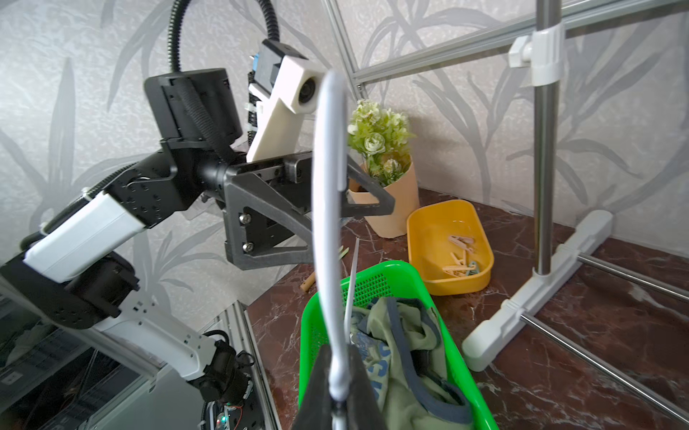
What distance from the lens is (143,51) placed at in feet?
1.835

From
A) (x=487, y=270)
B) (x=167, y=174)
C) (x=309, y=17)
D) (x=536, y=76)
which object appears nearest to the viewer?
(x=167, y=174)

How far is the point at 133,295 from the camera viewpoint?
15.51 inches

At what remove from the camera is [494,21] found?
1.476 feet

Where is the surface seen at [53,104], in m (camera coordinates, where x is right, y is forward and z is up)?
(-0.603, 0.514, 0.223)

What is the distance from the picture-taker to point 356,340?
381 millimetres

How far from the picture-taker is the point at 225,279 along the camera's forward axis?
0.803 metres

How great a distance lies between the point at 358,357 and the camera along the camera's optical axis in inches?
3.32

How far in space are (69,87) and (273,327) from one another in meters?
0.699

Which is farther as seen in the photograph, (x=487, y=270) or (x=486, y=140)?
(x=486, y=140)

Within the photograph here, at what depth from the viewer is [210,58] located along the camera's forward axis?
0.625m

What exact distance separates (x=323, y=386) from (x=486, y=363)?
1.500 feet

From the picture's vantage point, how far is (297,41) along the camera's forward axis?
2.354 ft

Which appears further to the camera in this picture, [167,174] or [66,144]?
[66,144]

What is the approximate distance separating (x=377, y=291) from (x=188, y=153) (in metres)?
0.454

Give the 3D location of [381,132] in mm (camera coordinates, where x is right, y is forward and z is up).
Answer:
(117, 628, 203)

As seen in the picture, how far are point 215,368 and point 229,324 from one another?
0.308 meters

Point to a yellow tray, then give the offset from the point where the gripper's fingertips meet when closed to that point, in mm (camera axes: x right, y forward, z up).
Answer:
(428,230), offset (258, 585, 13)
